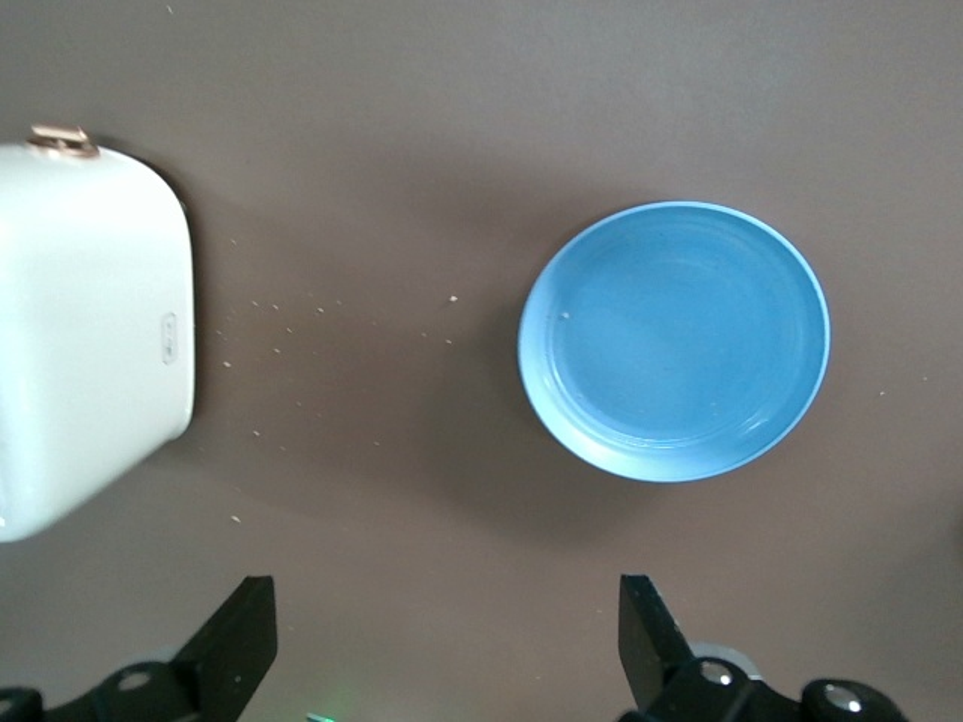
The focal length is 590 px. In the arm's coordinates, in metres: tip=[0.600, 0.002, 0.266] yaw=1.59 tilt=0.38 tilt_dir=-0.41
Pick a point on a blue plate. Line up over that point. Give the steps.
Blue plate: pixel (673, 337)
Going straight down, the gripper lands at: (530, 303)
Gap right in the picture ≈ 0.097 m
Gap up in the picture ≈ -0.028 m
Picture right, in the arm's axes = (cos(yaw), sin(yaw)) = (cos(1.59), sin(1.59)) = (-0.019, 1.000)
Picture up, in the arm's axes = (-sin(yaw), cos(yaw)) = (-1.000, -0.019)
Move = gap right × picture right + gap up × picture up = 0.097 × (-0.019, 1.000) + (-0.028) × (-1.000, -0.019) = (0.026, 0.098) m
New position = tip + move = (0.600, 0.002) + (0.026, 0.098) = (0.626, 0.100) m
Length of the move = √(0.026² + 0.098²) = 0.101 m
Lined up before the move (within 0.02 m)? 0.101 ≥ 0.02, so no
